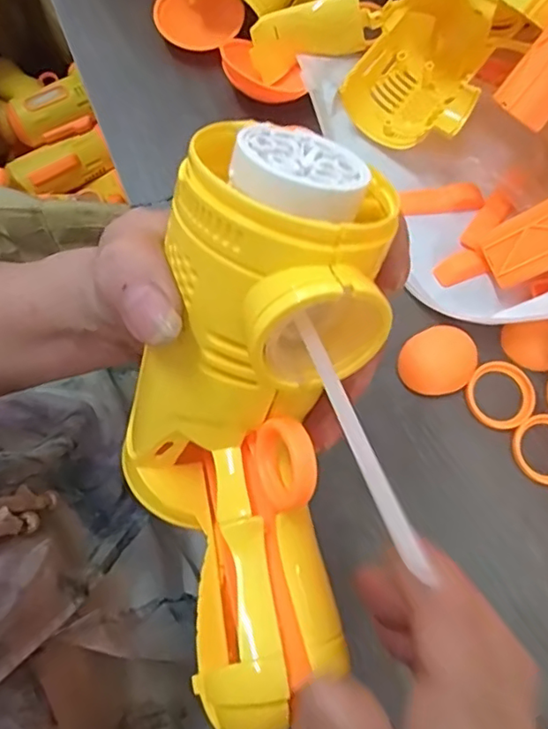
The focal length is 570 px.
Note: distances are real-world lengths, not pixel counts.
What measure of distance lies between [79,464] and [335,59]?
11.54 inches

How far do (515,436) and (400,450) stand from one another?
0.061 meters

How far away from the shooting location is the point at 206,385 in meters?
0.157

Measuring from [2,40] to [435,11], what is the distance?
536 mm

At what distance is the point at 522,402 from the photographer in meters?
0.310

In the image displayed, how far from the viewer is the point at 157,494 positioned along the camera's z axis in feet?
0.643

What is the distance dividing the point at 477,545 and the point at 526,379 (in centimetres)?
9.0

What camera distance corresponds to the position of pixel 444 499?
298mm

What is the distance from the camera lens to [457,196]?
330mm

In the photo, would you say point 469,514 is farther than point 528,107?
Yes

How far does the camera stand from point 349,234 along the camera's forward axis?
5.07 inches

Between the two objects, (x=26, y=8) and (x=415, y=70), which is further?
(x=26, y=8)

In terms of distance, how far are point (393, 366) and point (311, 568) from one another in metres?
0.162

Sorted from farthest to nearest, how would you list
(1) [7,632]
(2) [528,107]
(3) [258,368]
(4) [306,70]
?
1. (4) [306,70]
2. (2) [528,107]
3. (1) [7,632]
4. (3) [258,368]

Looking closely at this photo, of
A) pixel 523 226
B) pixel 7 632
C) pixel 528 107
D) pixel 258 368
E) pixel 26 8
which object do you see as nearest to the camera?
pixel 258 368

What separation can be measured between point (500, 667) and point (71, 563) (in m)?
0.203

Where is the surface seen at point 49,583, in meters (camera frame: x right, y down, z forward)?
(-0.094, 0.091, 0.245)

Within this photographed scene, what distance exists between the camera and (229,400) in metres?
0.158

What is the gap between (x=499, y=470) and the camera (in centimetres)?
30.4

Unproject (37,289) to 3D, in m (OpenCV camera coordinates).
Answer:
(-0.099, -0.032, 0.236)

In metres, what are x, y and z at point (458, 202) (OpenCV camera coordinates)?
(0.107, -0.095, 0.330)

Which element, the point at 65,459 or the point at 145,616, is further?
the point at 65,459

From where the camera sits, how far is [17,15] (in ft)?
1.983
